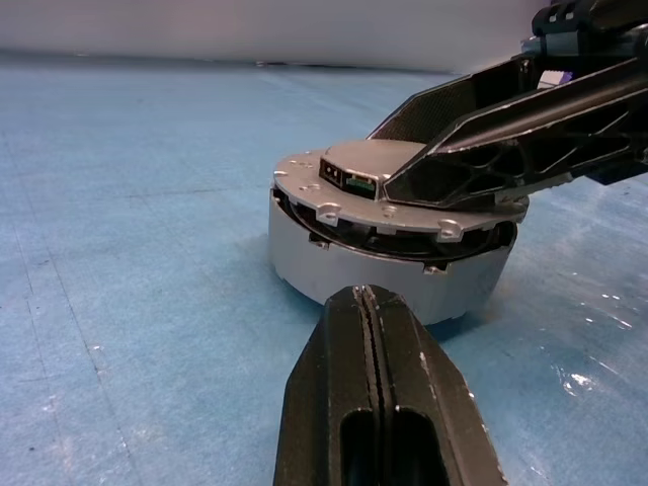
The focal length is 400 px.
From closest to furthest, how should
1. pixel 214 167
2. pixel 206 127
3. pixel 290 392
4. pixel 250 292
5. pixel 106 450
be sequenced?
pixel 290 392, pixel 106 450, pixel 250 292, pixel 214 167, pixel 206 127

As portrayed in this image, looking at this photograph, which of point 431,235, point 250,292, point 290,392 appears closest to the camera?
point 290,392

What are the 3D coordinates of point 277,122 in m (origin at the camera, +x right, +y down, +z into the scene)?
(-0.044, -0.116, 0.372)

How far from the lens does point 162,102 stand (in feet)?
1.232

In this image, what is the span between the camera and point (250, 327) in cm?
13.4

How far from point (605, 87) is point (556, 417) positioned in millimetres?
96

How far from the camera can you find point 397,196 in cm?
12.1

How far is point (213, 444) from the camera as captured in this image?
0.097 metres

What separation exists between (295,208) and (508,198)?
66mm

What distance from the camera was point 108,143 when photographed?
26.6cm

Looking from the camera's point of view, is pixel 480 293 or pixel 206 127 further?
pixel 206 127

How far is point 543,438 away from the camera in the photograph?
112 millimetres

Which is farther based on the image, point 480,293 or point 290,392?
point 480,293

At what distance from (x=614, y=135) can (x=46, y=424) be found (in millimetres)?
161

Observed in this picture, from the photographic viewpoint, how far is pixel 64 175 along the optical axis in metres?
0.216

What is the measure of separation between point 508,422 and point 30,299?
15.4 centimetres

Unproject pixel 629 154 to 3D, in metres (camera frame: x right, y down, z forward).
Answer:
(0.083, -0.025, 0.106)

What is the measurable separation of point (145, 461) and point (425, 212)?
0.322 feet

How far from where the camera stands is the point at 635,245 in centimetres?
23.8

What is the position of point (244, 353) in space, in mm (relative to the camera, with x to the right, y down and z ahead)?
(-25, 34, 124)

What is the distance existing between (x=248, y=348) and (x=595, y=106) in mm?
118

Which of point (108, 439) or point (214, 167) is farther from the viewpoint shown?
point (214, 167)

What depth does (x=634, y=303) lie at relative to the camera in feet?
0.598
